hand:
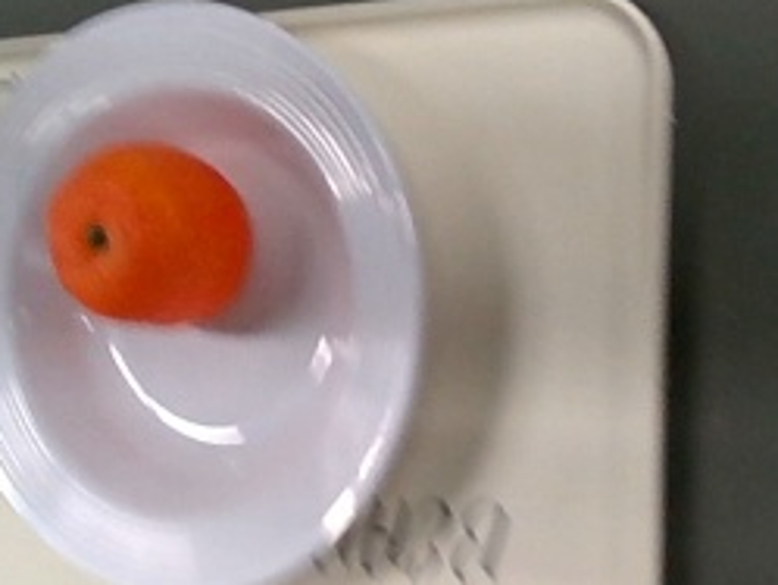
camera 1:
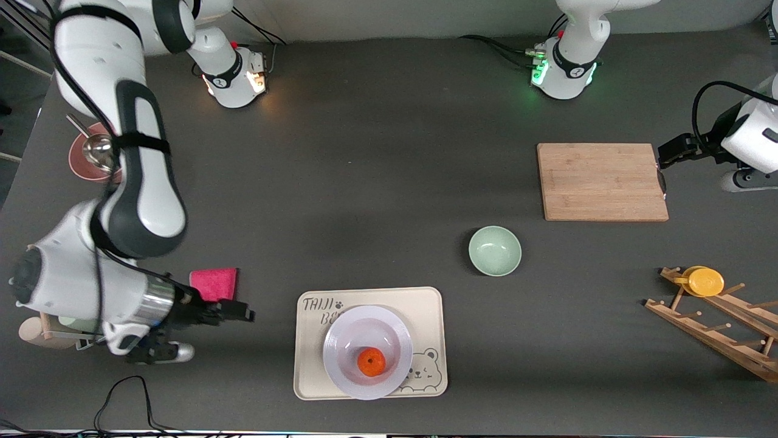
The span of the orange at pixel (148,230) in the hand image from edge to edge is 7 cm.
